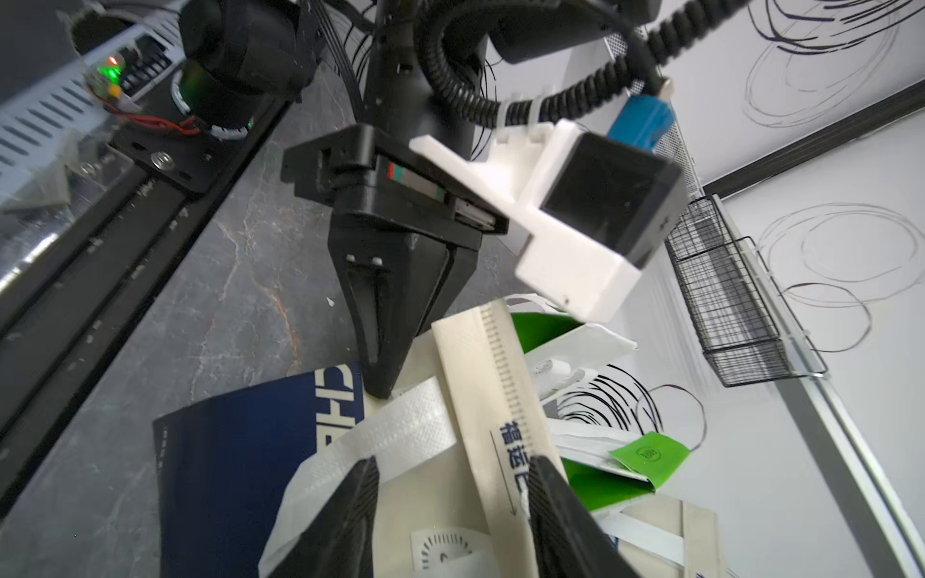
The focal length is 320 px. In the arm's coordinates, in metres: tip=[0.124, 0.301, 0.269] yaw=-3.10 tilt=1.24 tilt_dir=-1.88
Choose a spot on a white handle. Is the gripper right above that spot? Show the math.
White handle: at (396, 429)
Going straight down, the gripper lands at: (321, 493)
Offset right in the picture ≈ 0.003 m
Offset up in the picture ≈ 0.018 m
Picture right, in the arm's axes = (cos(yaw), sin(yaw)) = (cos(-3.10), sin(-3.10)) = (-0.999, -0.042)
Picture up, in the arm's axes = (-sin(yaw), cos(yaw)) = (0.042, -0.999)
Move = offset right × picture right + offset up × picture up = 0.003 × (-0.999, -0.042) + 0.018 × (0.042, -0.999) = (-0.002, -0.018) m
Target = tip + move = (0.124, 0.301) + (-0.002, -0.018) = (0.122, 0.283) m
Length of the move = √((-0.002)² + (-0.018)²) = 0.018 m
Lined up (within 0.02 m)? 0.018 < 0.02, so yes
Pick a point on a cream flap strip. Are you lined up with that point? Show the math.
Cream flap strip: at (495, 400)
Going straight down, the gripper lands at: (321, 493)
Offset right in the picture ≈ 0.017 m
Offset up in the picture ≈ 0.023 m
Picture right, in the arm's axes = (cos(yaw), sin(yaw)) = (cos(-3.10), sin(-3.10)) = (-0.999, -0.042)
Picture up, in the arm's axes = (-sin(yaw), cos(yaw)) = (0.042, -0.999)
Move = offset right × picture right + offset up × picture up = 0.017 × (-0.999, -0.042) + 0.023 × (0.042, -0.999) = (-0.016, -0.024) m
Target = tip + move = (0.124, 0.301) + (-0.016, -0.024) = (0.108, 0.277) m
Length of the move = √((-0.016)² + (-0.024)²) = 0.029 m
Lined up (within 0.02 m)? 0.029 ≥ 0.02, so no
